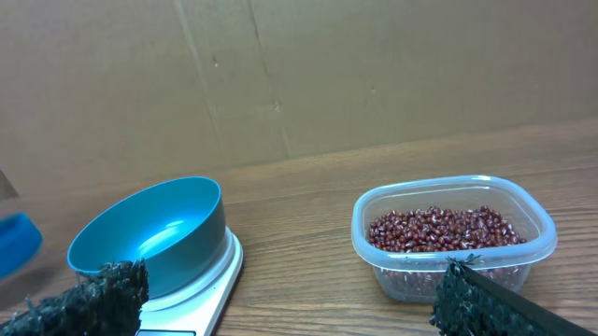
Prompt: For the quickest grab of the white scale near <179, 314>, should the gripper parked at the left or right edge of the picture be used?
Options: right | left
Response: left

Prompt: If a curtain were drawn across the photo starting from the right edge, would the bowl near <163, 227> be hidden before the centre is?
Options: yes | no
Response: no

